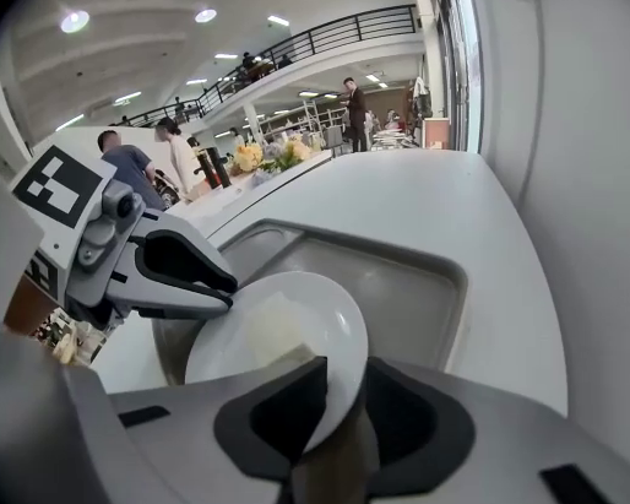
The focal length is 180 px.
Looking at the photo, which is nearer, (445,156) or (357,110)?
(445,156)

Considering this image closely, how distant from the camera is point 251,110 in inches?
172.45

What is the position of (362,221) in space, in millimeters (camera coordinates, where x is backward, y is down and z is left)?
(-292, -51, -76)

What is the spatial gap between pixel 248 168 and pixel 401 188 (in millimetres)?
724

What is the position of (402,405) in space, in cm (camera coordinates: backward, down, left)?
(-5.5, 6.3, -3.4)

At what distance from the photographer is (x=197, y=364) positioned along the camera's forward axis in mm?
144

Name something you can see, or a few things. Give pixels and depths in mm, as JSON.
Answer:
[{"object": "tray", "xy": [402, 285], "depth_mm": 153}, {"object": "plate", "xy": [305, 309], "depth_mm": 153}]

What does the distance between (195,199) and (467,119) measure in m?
2.669

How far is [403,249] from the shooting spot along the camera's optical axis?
0.170 m

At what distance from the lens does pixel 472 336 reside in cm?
10.5

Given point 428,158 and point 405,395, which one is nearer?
point 405,395

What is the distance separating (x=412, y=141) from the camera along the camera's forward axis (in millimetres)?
2911

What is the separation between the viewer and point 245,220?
1.471 ft

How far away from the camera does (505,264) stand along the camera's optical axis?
14.6 cm

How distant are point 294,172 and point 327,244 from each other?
0.547m

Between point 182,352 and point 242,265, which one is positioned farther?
point 242,265

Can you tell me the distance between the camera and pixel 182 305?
5.43 inches

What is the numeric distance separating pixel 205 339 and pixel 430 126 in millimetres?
3589
